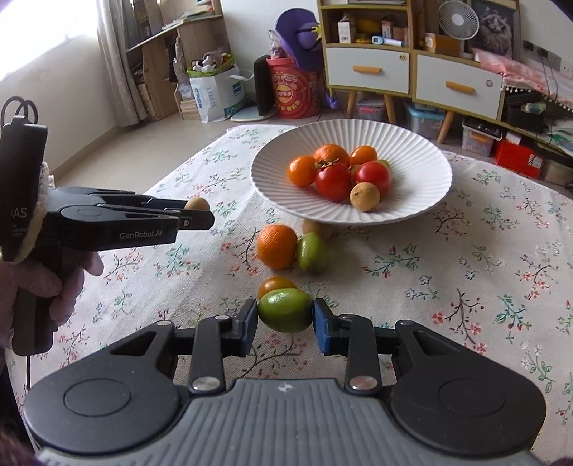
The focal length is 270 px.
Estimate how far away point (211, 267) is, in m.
0.237
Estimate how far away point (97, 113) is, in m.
1.586
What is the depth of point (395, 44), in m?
0.764
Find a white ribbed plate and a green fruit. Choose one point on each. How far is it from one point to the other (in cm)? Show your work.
White ribbed plate: at (423, 172), depth ≈ 24.3 cm
Green fruit: at (285, 310), depth ≈ 12.7 cm
Gap across the image ≈ 17.9 cm
Depth gap = 24.3 - 12.7 = 11.6 cm
Straight-line distance = √(gap across the image² + depth gap²) = √(17.9² + 11.6²) = 21.3 cm
